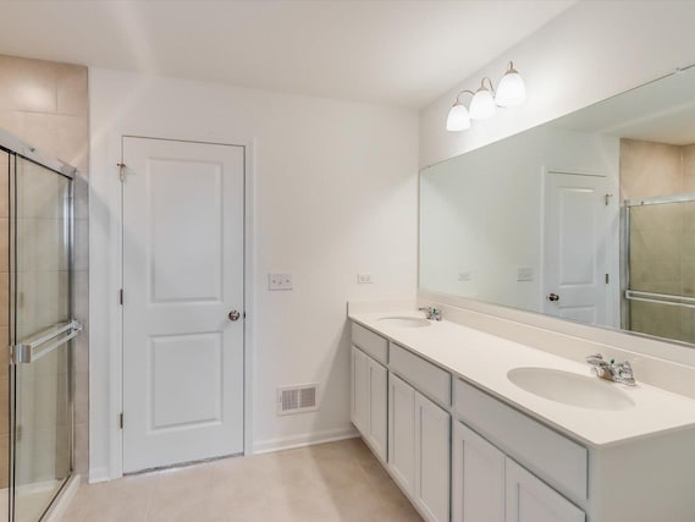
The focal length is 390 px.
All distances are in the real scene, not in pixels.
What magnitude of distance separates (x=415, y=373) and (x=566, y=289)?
2.62ft

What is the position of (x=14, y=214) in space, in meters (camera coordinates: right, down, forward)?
(-1.46, -0.20, 1.76)

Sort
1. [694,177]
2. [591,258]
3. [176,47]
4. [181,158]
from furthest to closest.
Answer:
[181,158] > [176,47] > [591,258] > [694,177]

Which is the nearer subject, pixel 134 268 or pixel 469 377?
pixel 469 377

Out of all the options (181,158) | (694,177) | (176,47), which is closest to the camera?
(694,177)

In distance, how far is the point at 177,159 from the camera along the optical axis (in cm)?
245

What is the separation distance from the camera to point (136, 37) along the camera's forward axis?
6.56ft

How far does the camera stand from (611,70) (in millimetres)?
1516

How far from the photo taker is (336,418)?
9.13 feet

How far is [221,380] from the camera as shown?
2552 millimetres

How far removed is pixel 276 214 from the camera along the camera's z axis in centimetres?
263

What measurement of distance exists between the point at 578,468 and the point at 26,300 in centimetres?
227

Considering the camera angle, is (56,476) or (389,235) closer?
(56,476)

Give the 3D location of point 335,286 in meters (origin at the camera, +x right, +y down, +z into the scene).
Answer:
(-0.08, 0.18, 2.76)

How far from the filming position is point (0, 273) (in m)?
2.09

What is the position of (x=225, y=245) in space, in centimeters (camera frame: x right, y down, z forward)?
(-79, -10, 254)

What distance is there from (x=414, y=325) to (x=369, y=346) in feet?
1.34

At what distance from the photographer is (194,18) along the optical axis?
72.4 inches

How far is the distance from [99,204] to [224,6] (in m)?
1.34

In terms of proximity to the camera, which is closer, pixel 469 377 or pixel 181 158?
pixel 469 377

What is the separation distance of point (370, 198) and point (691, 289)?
75.7 inches

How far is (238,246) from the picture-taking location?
2564 mm

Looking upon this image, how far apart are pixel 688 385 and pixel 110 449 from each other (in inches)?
111
